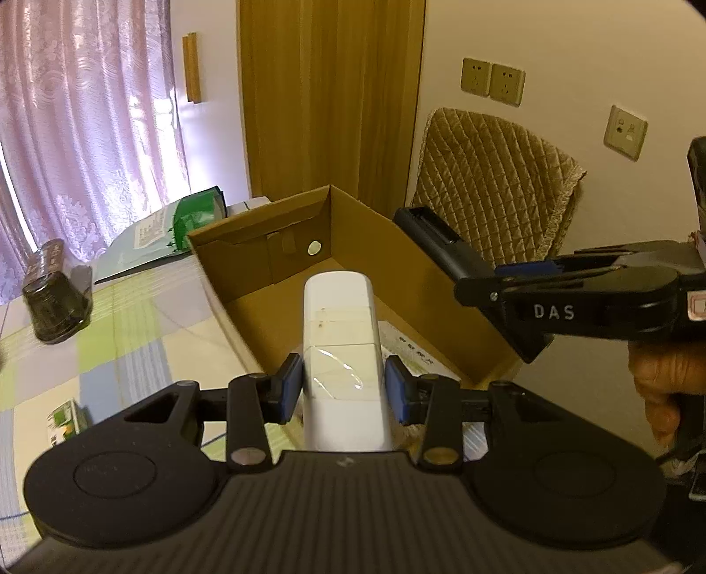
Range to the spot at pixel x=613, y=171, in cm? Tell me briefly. Roughly 46.7 cm from the viewpoint.
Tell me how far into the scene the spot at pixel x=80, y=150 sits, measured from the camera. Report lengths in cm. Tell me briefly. The spot at pixel x=80, y=150 sits about 92.1 cm away.
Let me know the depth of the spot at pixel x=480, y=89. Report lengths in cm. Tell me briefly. 64.1 cm.
